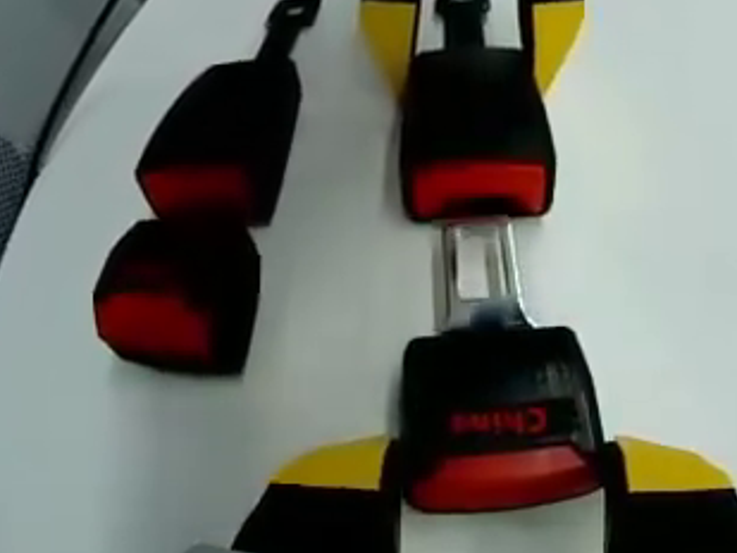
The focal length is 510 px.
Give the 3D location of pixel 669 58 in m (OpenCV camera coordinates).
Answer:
(0.150, -0.109, 0.205)

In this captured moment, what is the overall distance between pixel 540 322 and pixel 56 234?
0.21 m

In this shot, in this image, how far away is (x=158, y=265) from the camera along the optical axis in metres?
0.15

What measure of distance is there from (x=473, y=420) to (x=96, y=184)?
0.657 ft

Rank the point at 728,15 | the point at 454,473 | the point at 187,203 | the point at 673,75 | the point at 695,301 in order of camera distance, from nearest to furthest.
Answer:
the point at 454,473, the point at 695,301, the point at 187,203, the point at 673,75, the point at 728,15

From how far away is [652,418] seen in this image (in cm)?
13.3

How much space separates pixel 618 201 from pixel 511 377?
0.308ft

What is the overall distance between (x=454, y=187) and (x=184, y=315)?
0.309ft

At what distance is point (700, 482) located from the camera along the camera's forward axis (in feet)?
0.24

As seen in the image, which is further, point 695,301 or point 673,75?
point 673,75

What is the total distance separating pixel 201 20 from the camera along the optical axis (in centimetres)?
27.3

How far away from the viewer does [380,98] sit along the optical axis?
0.702ft

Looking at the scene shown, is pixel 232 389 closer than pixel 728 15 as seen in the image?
Yes

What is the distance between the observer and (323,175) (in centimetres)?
19.7

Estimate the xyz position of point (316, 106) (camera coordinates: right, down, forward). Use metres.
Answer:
(-0.025, -0.075, 0.217)

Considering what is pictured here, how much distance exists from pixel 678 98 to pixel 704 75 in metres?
0.03

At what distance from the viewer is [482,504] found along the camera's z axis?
4.46 inches

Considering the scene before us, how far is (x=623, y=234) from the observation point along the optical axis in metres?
0.16

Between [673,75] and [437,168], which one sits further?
[673,75]

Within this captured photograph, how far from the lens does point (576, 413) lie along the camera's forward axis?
11.2 cm

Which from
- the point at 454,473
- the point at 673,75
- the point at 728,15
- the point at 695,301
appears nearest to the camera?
the point at 454,473

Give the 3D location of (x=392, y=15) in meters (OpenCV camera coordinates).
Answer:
(0.006, -0.097, 0.171)

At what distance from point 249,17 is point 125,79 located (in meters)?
0.08
